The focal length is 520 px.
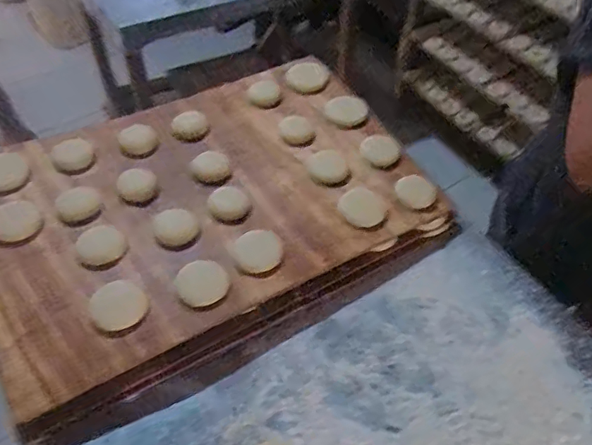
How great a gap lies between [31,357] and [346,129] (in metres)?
0.541

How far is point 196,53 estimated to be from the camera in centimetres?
188.7

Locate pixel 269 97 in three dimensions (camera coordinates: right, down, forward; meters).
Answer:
(-0.045, -0.216, 0.894)

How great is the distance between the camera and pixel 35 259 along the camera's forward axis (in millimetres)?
703

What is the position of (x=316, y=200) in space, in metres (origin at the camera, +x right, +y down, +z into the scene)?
(0.031, -0.033, 0.749)

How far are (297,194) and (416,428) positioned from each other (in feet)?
1.150

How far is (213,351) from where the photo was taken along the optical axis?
2.102 ft

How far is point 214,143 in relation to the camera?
2.703 feet

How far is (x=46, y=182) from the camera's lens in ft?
2.600

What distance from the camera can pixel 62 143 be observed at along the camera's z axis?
2.668 feet

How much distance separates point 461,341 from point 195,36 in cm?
143.4

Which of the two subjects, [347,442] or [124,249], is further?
[124,249]

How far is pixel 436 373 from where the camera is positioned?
62.2cm

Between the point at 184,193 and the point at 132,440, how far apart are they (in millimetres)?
324

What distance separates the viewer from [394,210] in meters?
0.727

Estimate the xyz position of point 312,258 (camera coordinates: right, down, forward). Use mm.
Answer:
(23, 47, 673)

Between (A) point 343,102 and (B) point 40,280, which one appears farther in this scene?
(A) point 343,102

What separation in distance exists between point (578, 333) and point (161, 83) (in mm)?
1931

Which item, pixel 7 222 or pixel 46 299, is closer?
pixel 46 299

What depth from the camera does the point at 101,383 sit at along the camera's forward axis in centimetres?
59.7

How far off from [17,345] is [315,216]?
389 mm

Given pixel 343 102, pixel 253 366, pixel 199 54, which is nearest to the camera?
pixel 253 366

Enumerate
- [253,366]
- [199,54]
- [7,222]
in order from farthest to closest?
[199,54], [7,222], [253,366]
